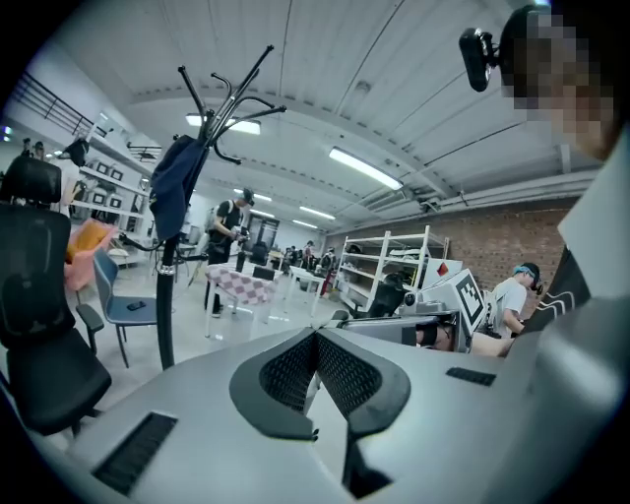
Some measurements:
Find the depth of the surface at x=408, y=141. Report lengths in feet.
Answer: around 4.8ft
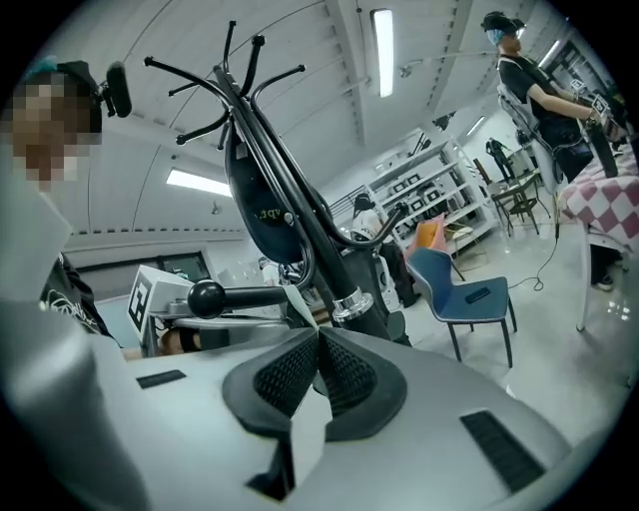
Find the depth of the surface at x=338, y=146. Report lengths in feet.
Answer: around 8.5ft
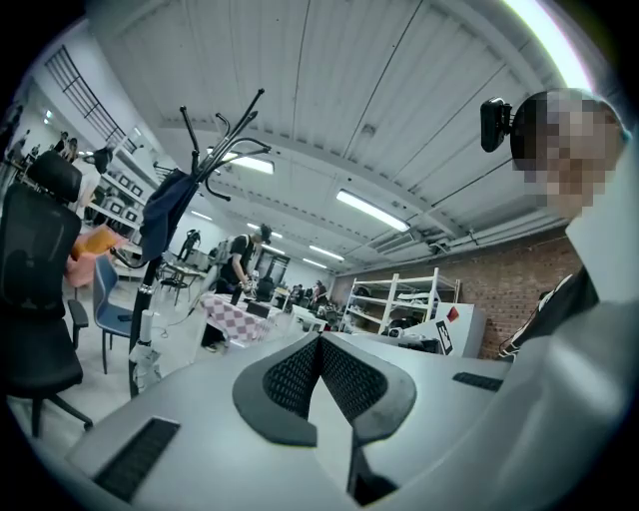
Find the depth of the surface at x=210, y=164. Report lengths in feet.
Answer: around 1.3ft
